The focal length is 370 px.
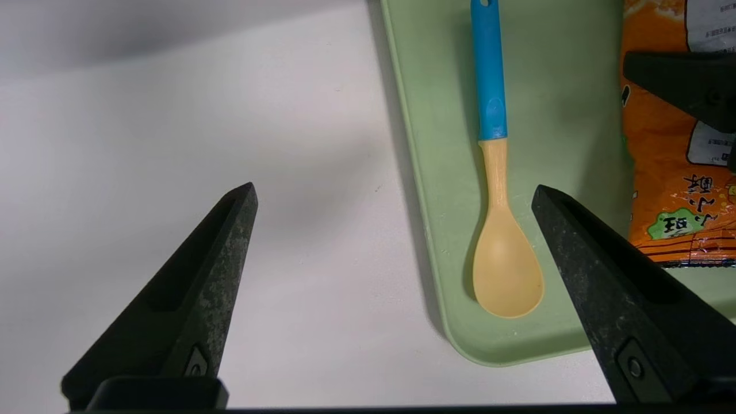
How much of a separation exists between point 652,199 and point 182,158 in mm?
262

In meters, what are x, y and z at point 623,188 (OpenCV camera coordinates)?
(0.153, -0.013, 0.220)

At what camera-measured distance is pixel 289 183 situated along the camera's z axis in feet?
0.73

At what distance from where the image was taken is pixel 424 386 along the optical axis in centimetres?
23.6

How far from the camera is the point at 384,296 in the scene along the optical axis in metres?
0.23

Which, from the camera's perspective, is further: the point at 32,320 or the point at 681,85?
the point at 32,320

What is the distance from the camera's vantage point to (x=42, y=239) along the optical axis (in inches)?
9.00

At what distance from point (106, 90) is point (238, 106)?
8.1 centimetres

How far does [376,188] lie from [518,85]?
0.334 feet

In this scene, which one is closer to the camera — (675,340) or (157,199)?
(675,340)

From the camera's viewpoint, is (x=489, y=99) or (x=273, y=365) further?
(x=273, y=365)

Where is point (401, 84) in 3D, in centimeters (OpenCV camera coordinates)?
(1.9, -7.1, 21.0)

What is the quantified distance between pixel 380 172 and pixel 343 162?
0.02 meters

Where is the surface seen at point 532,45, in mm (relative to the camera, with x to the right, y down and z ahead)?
(95, -95, 213)

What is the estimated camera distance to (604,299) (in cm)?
8.6

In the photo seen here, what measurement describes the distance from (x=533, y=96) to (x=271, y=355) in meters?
0.22

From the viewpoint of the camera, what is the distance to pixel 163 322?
0.07 m

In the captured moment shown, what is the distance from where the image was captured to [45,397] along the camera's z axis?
0.24 m

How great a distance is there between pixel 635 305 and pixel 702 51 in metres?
0.16

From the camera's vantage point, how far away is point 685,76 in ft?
0.51

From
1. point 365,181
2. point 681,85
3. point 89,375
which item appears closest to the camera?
point 89,375

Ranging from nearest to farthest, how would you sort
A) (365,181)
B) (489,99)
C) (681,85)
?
(681,85)
(489,99)
(365,181)

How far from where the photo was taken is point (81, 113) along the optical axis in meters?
0.22
